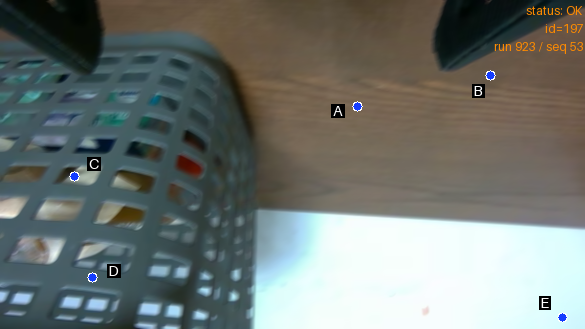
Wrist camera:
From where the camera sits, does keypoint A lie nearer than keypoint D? No
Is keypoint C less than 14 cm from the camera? No
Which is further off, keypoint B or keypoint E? Keypoint E
